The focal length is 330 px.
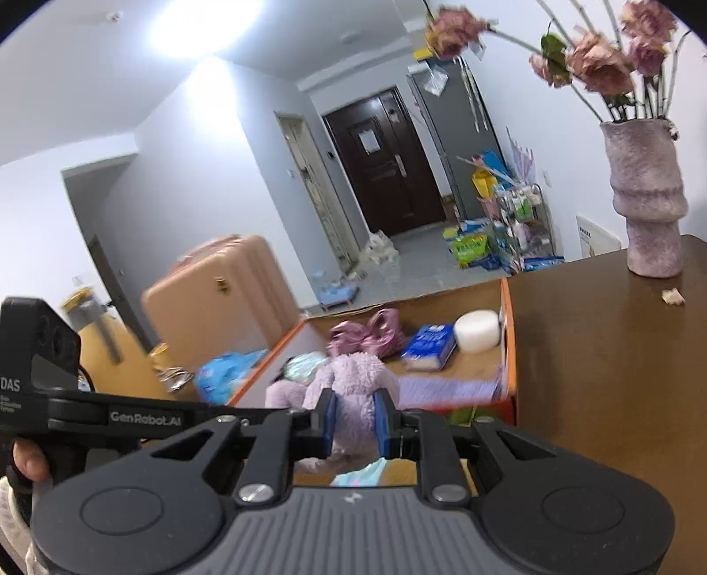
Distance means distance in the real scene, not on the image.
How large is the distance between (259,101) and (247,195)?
45.03 inches

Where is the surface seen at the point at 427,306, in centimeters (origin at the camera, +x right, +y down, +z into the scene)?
(10.2, -1.8, 45.7)

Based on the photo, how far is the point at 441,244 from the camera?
3.53 metres

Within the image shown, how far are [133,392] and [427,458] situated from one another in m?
0.62

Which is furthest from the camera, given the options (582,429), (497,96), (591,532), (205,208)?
(205,208)

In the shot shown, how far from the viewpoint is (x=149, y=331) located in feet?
12.78

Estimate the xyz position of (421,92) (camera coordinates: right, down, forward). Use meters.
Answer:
(0.580, -1.965, 2.318)

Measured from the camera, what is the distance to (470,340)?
15.62 inches

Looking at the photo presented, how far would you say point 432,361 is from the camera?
395 mm

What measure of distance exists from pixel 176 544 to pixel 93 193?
4.86m

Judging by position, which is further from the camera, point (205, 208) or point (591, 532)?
point (205, 208)

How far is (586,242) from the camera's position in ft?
3.61

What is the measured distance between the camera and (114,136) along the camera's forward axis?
2.41m

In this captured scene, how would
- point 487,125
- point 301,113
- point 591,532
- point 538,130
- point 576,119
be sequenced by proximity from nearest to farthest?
point 591,532 < point 576,119 < point 538,130 < point 487,125 < point 301,113

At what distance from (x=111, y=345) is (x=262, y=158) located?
2.65 meters

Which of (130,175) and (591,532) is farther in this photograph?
(130,175)

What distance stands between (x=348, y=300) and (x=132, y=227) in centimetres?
277.6

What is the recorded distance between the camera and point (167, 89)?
2.23 m

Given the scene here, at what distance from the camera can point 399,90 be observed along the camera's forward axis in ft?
12.05

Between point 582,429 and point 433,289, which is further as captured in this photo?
point 433,289

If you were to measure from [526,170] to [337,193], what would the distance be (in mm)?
2776

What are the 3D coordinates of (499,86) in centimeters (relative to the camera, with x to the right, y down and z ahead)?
(91.6, -147.7, 154.3)

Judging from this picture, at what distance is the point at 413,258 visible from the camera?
3.47 m
